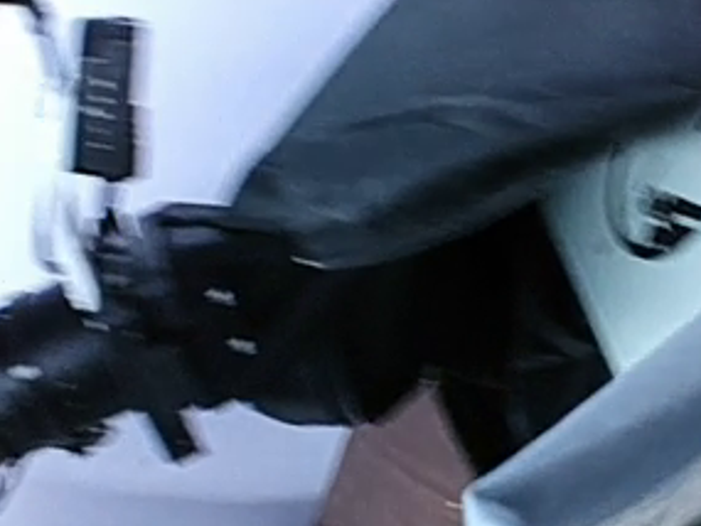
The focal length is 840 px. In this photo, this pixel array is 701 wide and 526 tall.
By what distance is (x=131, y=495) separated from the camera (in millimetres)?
708

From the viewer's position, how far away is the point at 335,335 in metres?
0.323

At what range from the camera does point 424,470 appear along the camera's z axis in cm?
59.2

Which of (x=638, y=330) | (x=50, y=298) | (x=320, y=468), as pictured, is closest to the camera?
(x=50, y=298)

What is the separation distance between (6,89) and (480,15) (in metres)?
0.516

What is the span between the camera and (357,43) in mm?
284

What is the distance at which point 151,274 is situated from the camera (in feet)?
0.883

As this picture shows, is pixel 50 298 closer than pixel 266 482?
Yes

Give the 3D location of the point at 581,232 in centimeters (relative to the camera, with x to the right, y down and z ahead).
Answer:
(12.7, -1.7, 44.8)

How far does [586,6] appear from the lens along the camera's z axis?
0.250m

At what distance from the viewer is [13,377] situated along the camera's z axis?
0.923 ft

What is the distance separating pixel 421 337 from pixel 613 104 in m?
0.195

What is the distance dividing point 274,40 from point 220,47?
0.052m

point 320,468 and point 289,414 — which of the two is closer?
point 289,414

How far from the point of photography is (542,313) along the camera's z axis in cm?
45.4

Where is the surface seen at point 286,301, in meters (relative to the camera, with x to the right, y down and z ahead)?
(-0.023, 0.014, 0.302)

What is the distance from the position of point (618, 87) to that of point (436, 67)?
0.186 ft

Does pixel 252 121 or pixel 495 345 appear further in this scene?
pixel 252 121

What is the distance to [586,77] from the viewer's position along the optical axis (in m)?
0.232

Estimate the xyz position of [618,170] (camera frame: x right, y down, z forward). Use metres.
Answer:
(0.141, -0.049, 0.423)

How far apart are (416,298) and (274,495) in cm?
42.3

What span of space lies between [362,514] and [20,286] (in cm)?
33.3

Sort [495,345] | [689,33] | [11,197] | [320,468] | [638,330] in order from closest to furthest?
[689,33]
[638,330]
[495,345]
[11,197]
[320,468]
